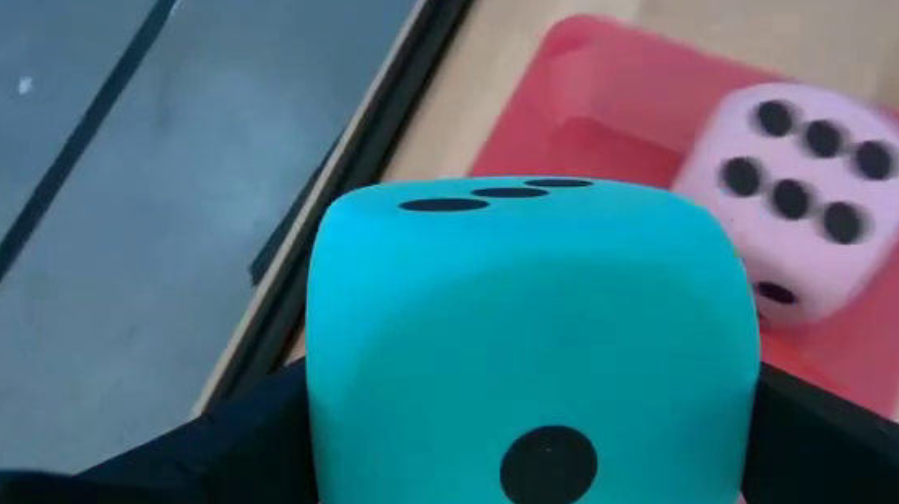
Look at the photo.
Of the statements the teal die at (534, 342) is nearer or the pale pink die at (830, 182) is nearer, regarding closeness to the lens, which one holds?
The teal die is nearer

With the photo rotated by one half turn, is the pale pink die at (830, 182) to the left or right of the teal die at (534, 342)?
Left

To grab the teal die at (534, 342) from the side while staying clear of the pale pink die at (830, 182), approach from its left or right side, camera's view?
Left

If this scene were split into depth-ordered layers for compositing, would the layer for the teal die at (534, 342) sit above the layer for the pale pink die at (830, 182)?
Yes

